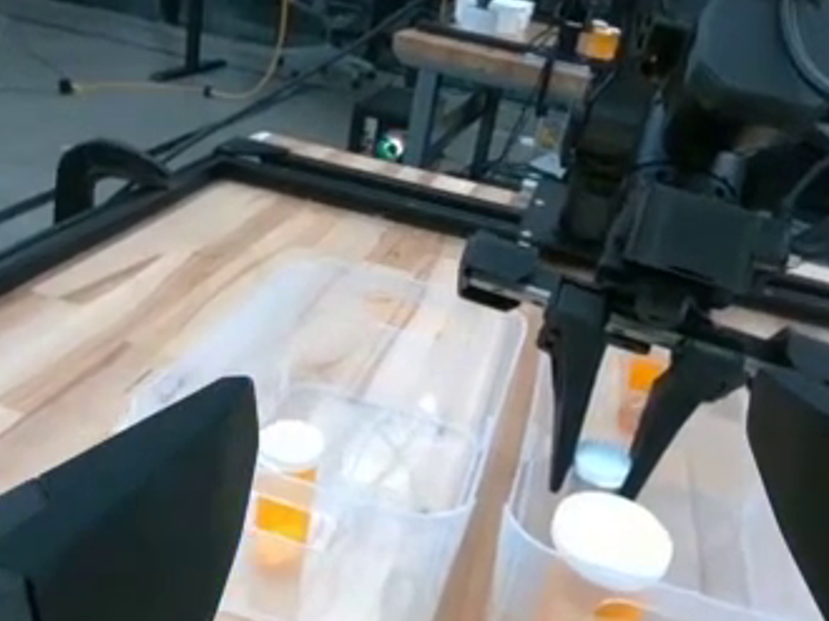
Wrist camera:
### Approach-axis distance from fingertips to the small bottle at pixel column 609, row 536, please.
6.2 in.

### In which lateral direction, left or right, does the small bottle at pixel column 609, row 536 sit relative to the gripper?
Right.

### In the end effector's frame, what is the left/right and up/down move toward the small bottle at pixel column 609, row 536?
Right by 2.3 in / down by 5.7 in.

